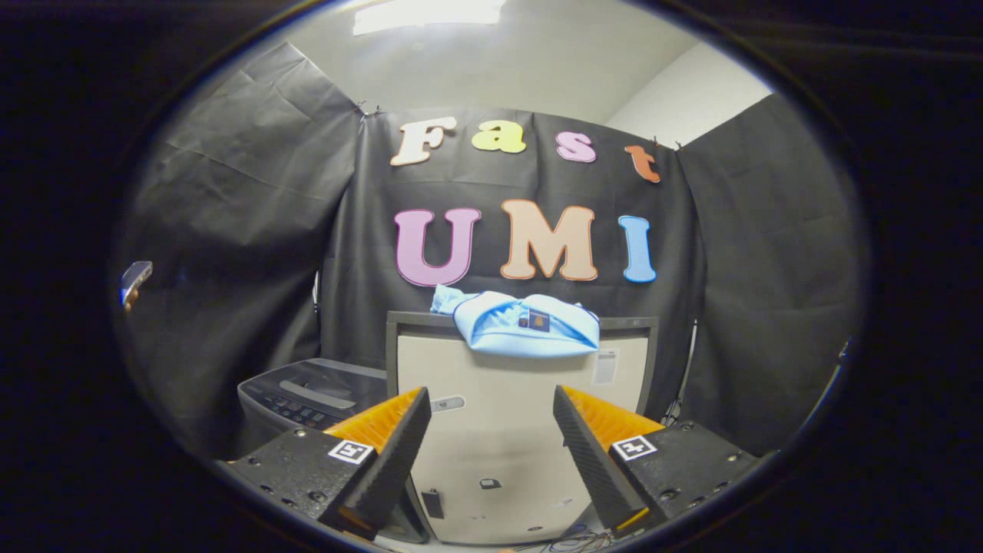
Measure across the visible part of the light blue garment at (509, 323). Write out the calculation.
Real size ≈ 17.1 cm
Opposite edges: (454, 318), (598, 332)
Apparent size = √((598 - 454)² + (332 - 318)²) = 145 px
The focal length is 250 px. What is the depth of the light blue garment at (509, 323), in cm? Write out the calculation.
Depth = focal length × real size / apparent size = 250 × 17.1 / 145 = 29.5 cm
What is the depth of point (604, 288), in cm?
81.1
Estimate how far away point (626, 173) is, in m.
0.860
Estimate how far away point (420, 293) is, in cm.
80.3
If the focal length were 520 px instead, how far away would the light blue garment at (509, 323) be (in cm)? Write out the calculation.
Depth = focal length × real size / apparent size = 520 × 17.1 / 145 = 61.3 cm
